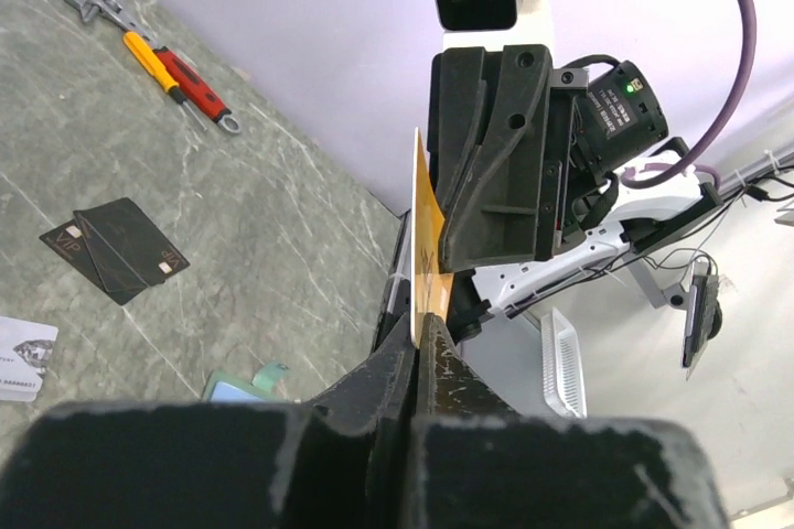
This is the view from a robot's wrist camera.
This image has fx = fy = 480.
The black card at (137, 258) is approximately 6.7 centimeters in width.
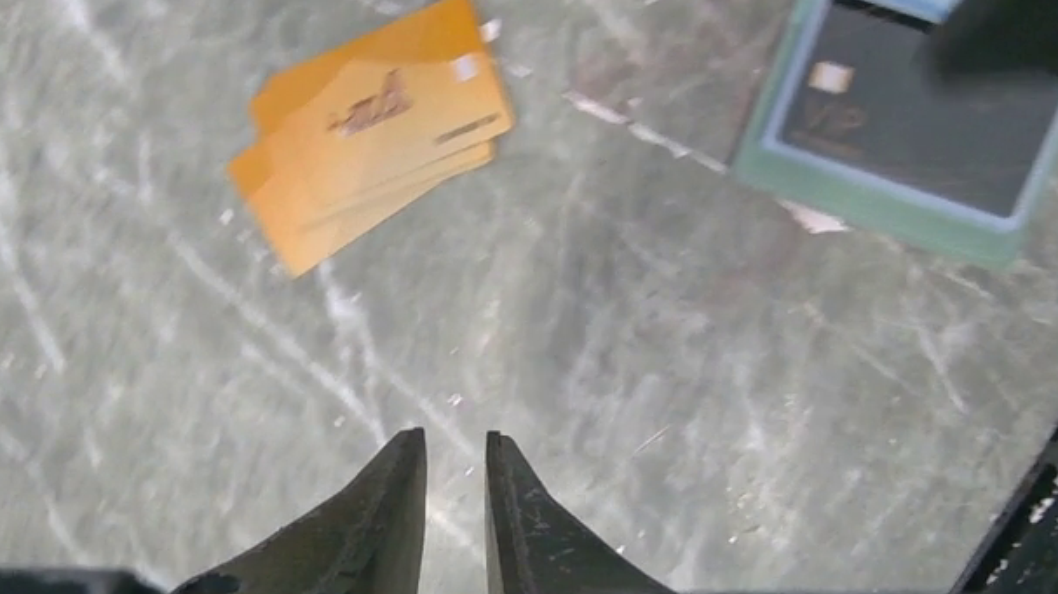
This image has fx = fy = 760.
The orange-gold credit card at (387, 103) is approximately 5.5 centimeters in width.
